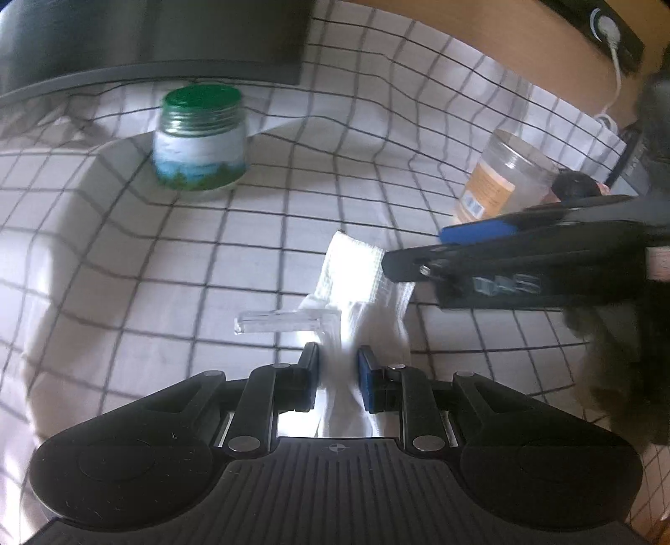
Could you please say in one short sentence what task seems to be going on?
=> A gripper seems to be grasping or handling a crumpled white cloth-like item on a covered surface.
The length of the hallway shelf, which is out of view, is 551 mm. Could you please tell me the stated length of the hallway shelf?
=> 551 mm
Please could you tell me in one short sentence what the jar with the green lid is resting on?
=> The jar is resting on a white cloth with a dark grid pattern.
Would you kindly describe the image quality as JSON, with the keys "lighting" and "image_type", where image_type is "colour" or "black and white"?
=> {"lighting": "moderate indoor light, with some shadowed areas", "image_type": "colour"}
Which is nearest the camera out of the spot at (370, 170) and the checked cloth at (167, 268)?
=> The checked cloth at (167, 268).
